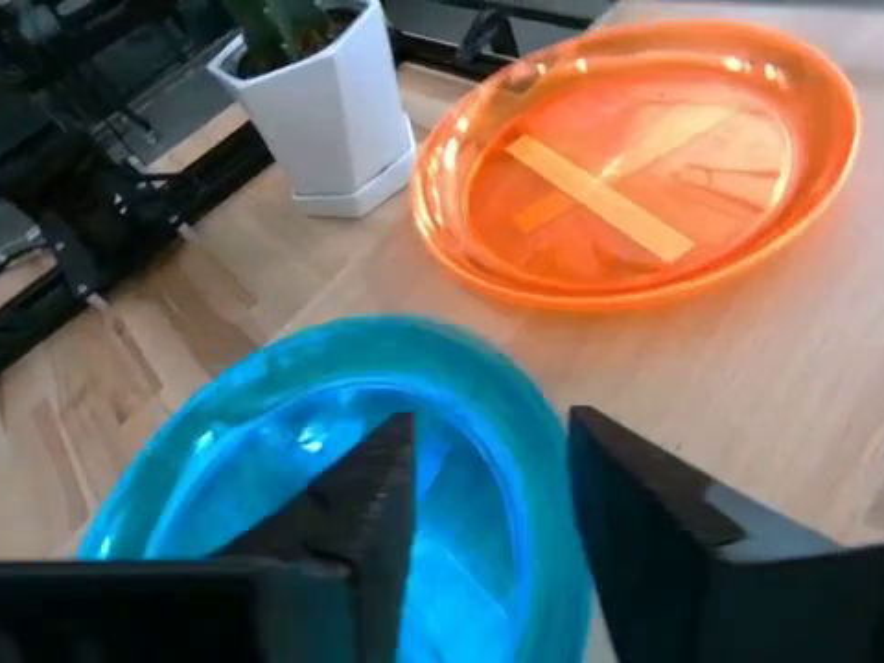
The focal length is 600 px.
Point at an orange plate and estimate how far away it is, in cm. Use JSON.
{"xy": [636, 162], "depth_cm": 22.9}
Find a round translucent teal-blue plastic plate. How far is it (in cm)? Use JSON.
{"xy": [496, 590], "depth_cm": 15.3}
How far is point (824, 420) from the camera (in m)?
0.16
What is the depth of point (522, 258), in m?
0.22
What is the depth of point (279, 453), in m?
0.20
